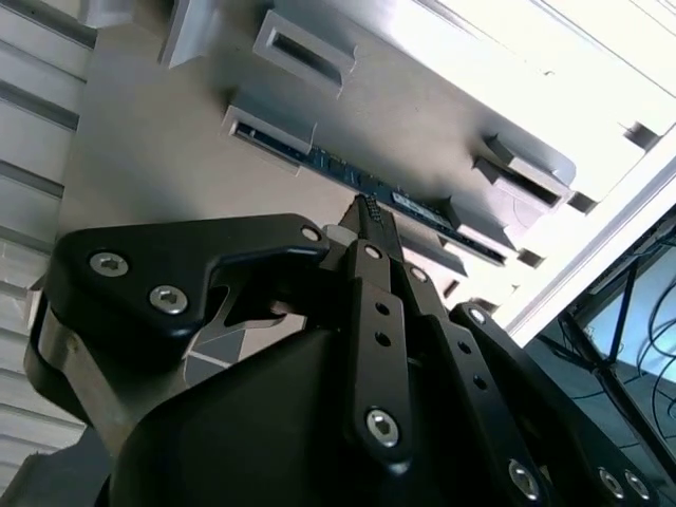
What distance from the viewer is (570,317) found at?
120.7 centimetres

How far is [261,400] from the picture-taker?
0.225 ft

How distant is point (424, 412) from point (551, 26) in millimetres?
168

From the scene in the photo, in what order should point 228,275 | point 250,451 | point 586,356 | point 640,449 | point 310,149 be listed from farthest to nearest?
point 640,449 > point 586,356 > point 310,149 > point 228,275 > point 250,451

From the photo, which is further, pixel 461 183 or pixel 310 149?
pixel 461 183

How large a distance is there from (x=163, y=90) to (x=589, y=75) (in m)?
0.185

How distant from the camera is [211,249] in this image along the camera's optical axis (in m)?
0.094

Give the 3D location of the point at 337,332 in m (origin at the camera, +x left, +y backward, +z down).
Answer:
(0.000, -0.093, 0.018)

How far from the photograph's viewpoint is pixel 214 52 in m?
0.169

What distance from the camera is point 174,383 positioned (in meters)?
0.075

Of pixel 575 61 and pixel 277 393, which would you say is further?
pixel 575 61

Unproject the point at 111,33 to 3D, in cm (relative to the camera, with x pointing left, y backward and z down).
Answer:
(9.0, -16.5, -8.7)

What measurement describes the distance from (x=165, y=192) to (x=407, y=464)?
0.180 metres

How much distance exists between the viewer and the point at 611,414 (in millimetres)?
1743

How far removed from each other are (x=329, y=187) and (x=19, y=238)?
0.561ft

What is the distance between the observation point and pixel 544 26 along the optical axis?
0.170m

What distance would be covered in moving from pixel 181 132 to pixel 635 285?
51.48 inches

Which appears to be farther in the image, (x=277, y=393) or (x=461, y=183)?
(x=461, y=183)

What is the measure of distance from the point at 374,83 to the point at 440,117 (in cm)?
3.3

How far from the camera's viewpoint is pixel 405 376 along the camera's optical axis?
0.079m

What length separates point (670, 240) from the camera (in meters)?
1.005

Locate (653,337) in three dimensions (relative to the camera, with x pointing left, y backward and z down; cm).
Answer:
(-96.0, -125.5, 26.5)

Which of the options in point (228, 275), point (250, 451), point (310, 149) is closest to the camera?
point (250, 451)
